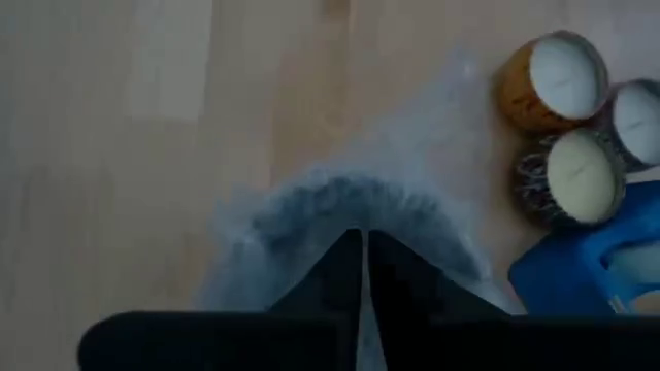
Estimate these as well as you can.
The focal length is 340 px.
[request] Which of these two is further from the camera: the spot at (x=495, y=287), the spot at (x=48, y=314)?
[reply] spot at (x=495, y=287)
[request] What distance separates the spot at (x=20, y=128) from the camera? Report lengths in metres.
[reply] 0.181
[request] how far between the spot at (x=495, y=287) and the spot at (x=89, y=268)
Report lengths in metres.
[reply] 0.242
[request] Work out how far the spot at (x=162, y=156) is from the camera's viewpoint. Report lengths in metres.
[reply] 0.192
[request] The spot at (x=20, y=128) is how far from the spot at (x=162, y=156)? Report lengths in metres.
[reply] 0.075
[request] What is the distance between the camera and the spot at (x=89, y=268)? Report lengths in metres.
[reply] 0.177
